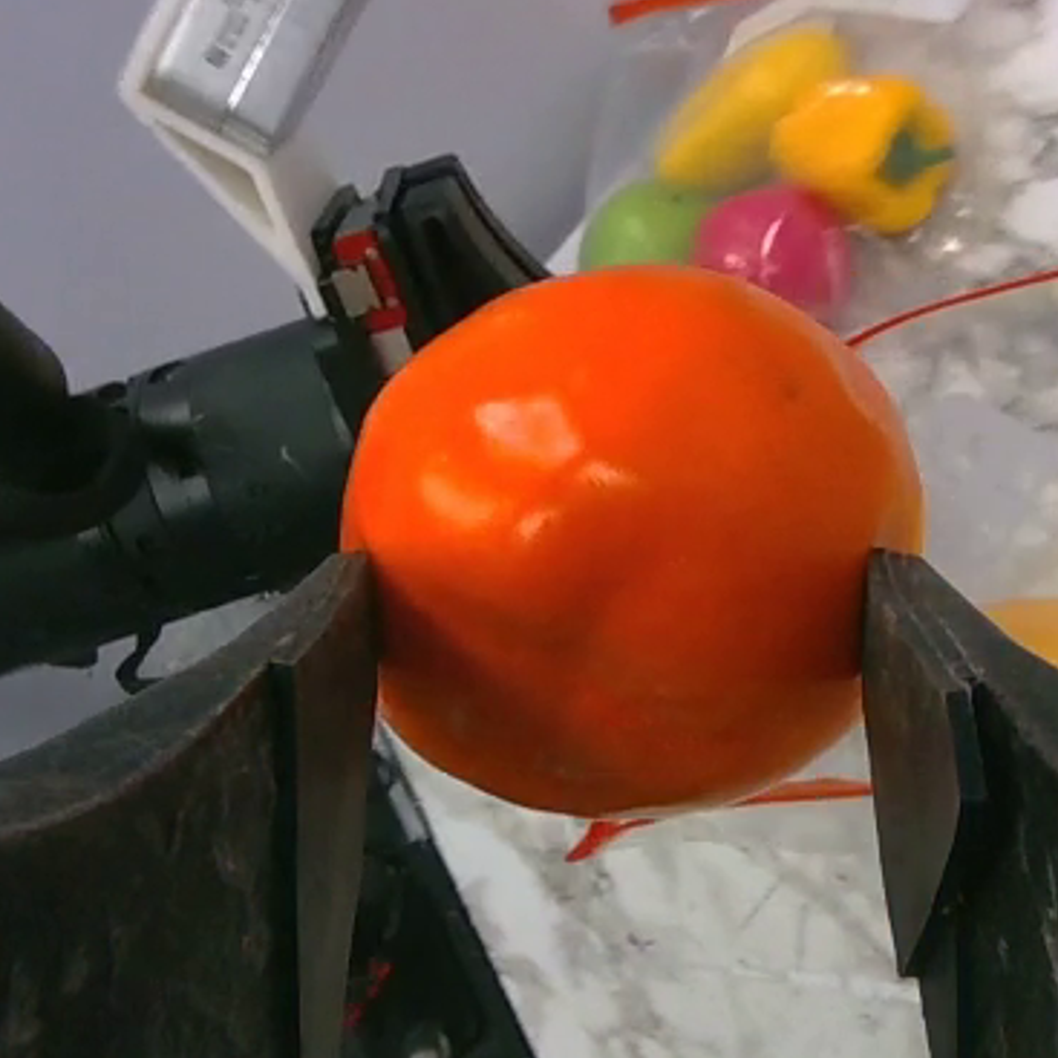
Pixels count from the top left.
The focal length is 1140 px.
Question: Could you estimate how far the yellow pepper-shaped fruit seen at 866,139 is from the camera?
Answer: roughly 529 millimeters

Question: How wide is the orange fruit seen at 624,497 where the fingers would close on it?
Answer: roughly 70 millimeters

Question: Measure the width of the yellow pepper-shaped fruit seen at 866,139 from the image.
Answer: roughly 79 millimeters

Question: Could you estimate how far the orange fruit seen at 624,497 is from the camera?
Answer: roughly 128 millimeters

